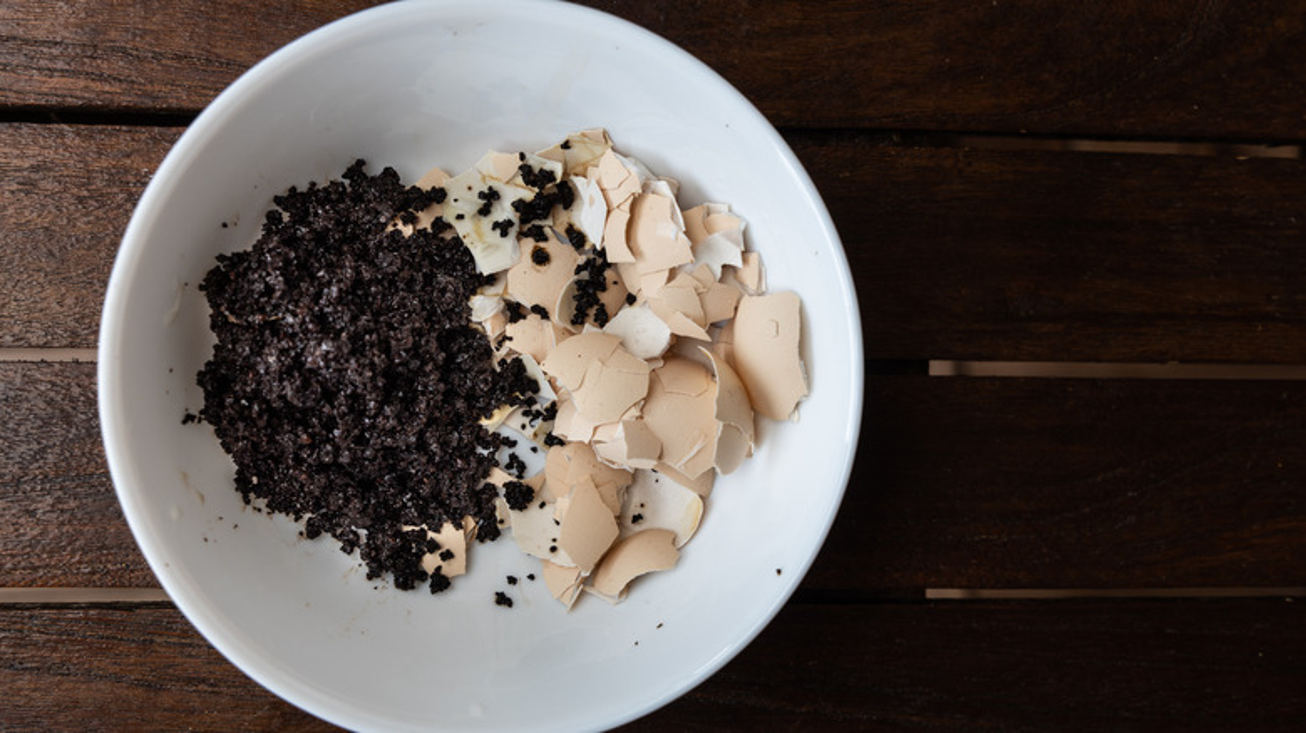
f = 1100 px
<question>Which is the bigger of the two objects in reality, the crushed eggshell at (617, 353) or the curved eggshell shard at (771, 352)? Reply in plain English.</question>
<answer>Going by longest dimension, the larger of the crushed eggshell at (617, 353) and the curved eggshell shard at (771, 352) is the crushed eggshell.</answer>
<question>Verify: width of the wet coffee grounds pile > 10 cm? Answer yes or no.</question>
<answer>No.</answer>
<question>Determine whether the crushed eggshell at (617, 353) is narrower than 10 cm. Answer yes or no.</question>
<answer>Yes.</answer>
